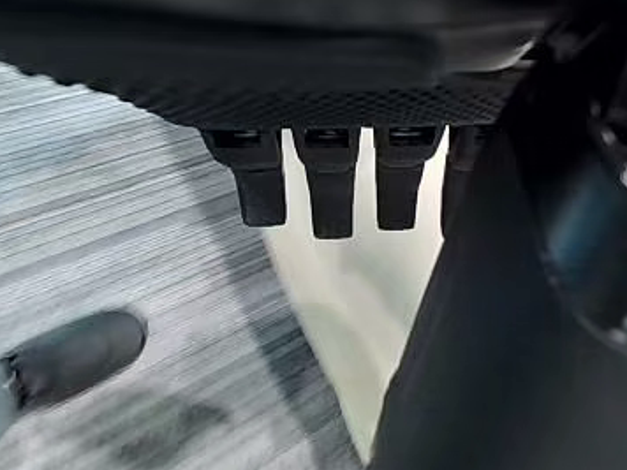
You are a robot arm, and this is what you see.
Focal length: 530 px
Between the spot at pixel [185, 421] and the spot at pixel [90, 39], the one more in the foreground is the spot at pixel [90, 39].
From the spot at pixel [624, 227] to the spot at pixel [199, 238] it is 62.2 centimeters.
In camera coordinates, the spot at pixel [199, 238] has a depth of 65.6 centimeters.
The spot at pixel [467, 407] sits 7.6 centimeters from the camera.
